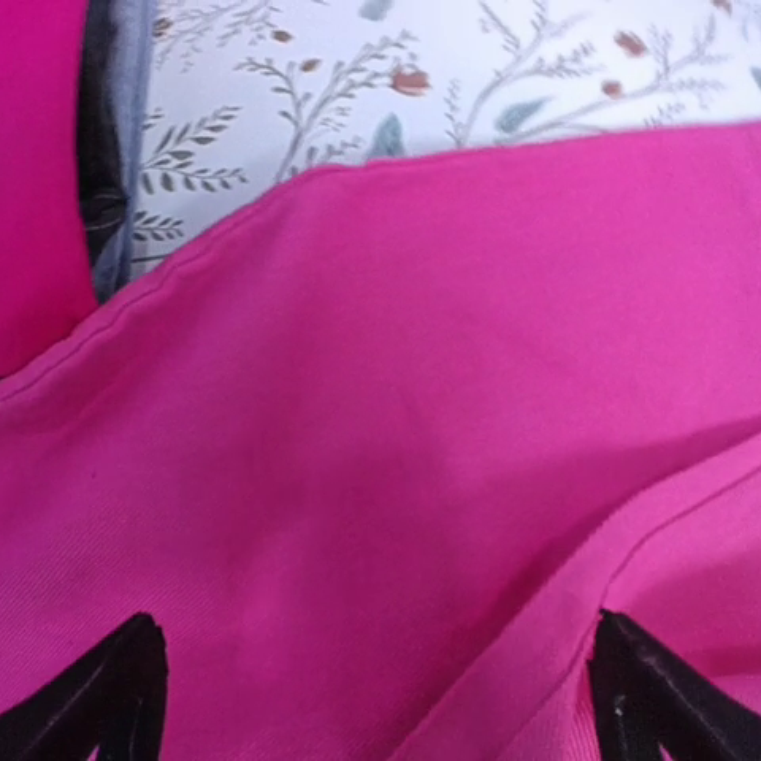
**State the distance between the gripper fingertips and the magenta cloth at column 441, row 405.**
about 0.088 metres

